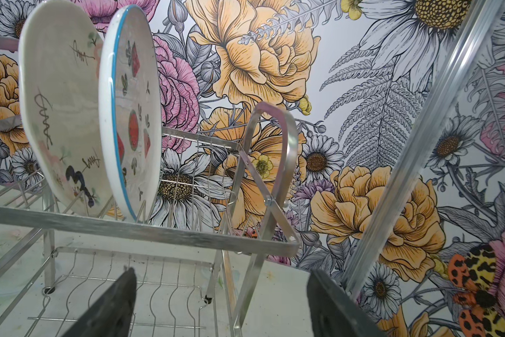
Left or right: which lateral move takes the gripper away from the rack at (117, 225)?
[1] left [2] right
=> 2
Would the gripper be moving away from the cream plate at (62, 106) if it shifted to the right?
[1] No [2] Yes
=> 2
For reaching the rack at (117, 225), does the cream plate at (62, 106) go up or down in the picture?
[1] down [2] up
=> 1
